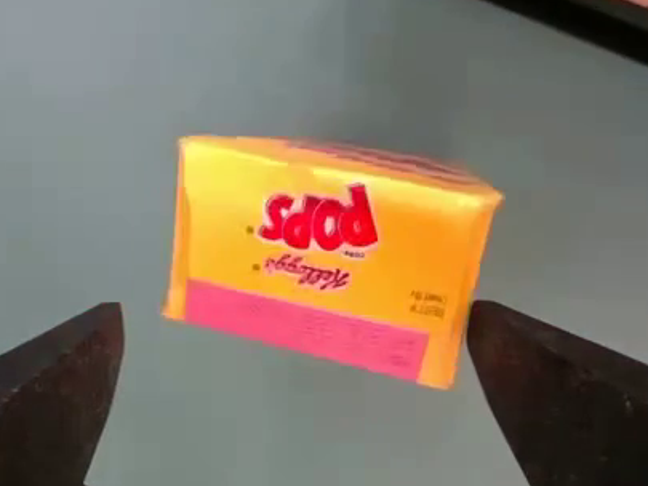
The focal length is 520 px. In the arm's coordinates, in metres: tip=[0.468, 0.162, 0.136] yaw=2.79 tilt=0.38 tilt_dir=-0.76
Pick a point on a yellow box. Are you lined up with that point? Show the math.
Yellow box: at (332, 234)
Where the gripper would land: (315, 325)
Gap right in the picture ≈ 0.003 m
Gap up in the picture ≈ 0.021 m
Picture right, in the arm's axes = (cos(yaw), sin(yaw)) = (cos(2.79), sin(2.79)) = (-0.939, 0.344)
Picture up, in the arm's axes = (-sin(yaw), cos(yaw)) = (-0.344, -0.939)
Move = gap right * picture right + gap up * picture up = 0.003 * (-0.939, 0.344) + 0.021 * (-0.344, -0.939) = (-0.010, -0.019) m
New position = tip + move = (0.468, 0.162) + (-0.010, -0.019) = (0.458, 0.143) m
Length of the move = sqrt((-0.010)^2 + (-0.019)^2) = 0.021 m
Lined up (within 0.02 m)? 0.021 >= 0.02, so no
